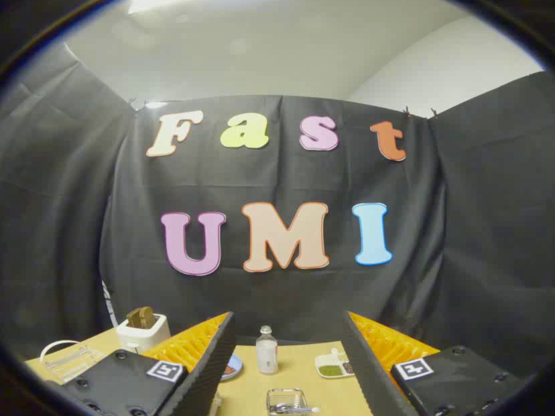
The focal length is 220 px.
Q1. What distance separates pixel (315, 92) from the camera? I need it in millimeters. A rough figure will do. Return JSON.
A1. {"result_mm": 2469}

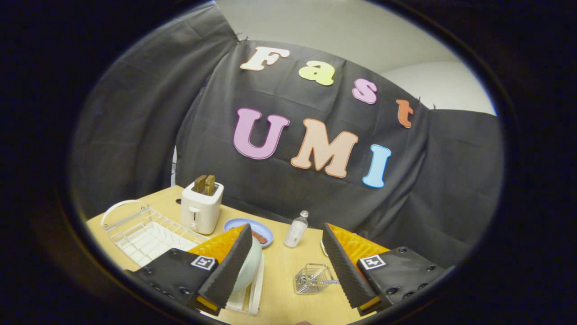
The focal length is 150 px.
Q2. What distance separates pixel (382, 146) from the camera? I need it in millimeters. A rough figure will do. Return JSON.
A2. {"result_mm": 868}

